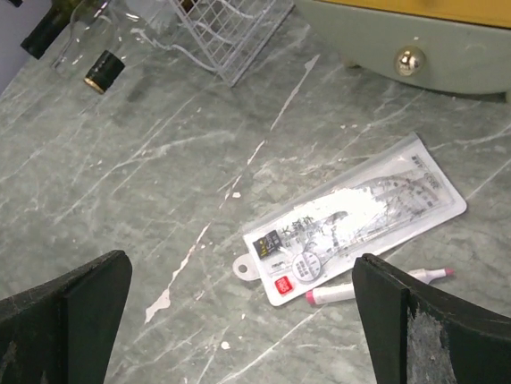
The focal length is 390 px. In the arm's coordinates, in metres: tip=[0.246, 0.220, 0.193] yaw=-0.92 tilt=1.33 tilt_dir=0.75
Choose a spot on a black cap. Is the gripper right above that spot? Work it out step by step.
Black cap: at (108, 66)
Spot straight below the gripper: (333, 331)
Offset right in the picture ~ -0.233 m
Offset up in the picture ~ 0.307 m
Picture right, in the arm's axes = (cos(yaw), sin(yaw)) = (cos(-0.92), sin(-0.92)) = (0.606, -0.796)
Picture up, in the arm's axes = (-sin(yaw), cos(yaw)) = (0.796, 0.606)
Move = offset right * picture right + offset up * picture up = -0.233 * (0.606, -0.796) + 0.307 * (0.796, 0.606) = (0.103, 0.372) m
New position = tip + move = (0.246, 0.220) + (0.103, 0.372) = (0.349, 0.592) m
Length of the move = sqrt(0.103**2 + 0.372**2) = 0.386 m
Lined up (within 0.02 m)? 0.386 >= 0.02, so no
